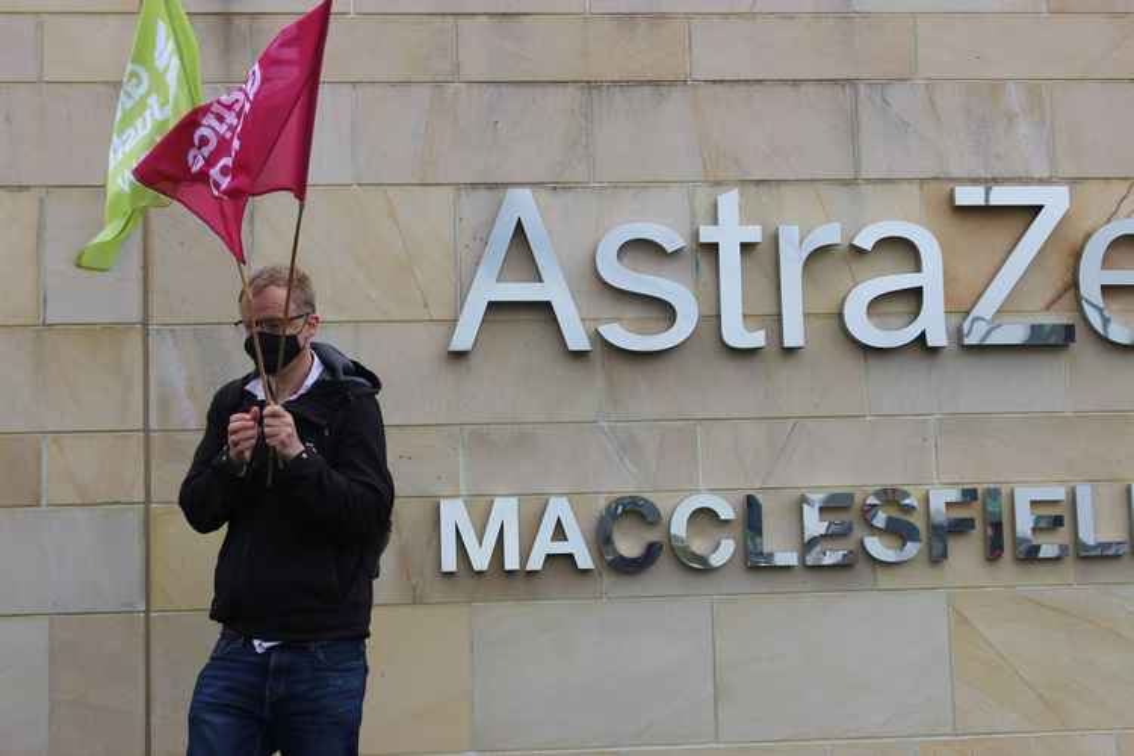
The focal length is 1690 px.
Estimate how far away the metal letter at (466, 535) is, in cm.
591.0
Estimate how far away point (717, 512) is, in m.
5.996
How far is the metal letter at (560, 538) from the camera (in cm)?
593.8
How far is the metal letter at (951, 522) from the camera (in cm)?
607.8
